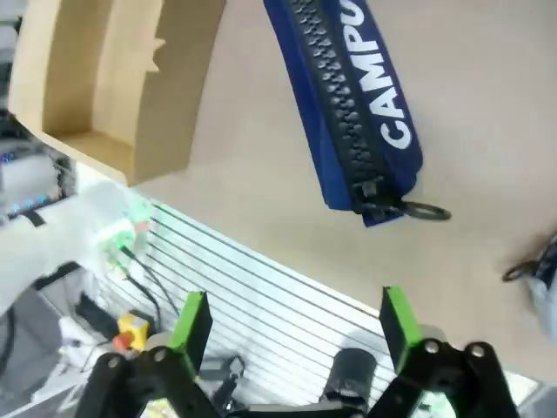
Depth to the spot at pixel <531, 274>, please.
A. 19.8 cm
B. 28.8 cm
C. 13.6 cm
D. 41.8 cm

A

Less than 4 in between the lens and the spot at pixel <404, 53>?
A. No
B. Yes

A

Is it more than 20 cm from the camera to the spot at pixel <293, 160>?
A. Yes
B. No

A

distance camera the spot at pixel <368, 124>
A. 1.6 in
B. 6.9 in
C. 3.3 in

B

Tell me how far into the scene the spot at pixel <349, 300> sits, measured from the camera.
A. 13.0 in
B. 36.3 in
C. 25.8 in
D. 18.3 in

D

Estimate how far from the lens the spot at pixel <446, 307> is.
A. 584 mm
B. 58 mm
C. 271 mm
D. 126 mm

C

